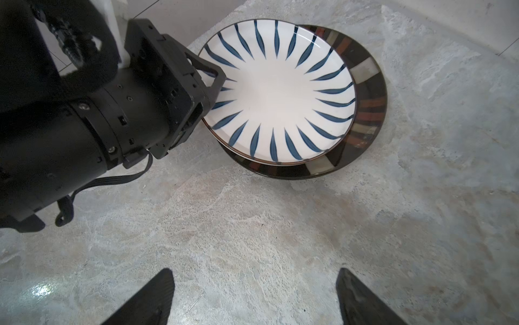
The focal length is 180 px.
Lining up with the dark-rimmed plate at (368, 106) — what's the left/right and up/down move for the gripper?
[1] 15 cm left, 6 cm down [2] 15 cm right, 6 cm up [3] 15 cm right, 6 cm down [4] 15 cm left, 6 cm up
=> [2] 15 cm right, 6 cm up
Determine the axial distance between the fingertips and the dark-rimmed plate at (368, 106).
[1] 17 cm [2] 8 cm
=> [1] 17 cm
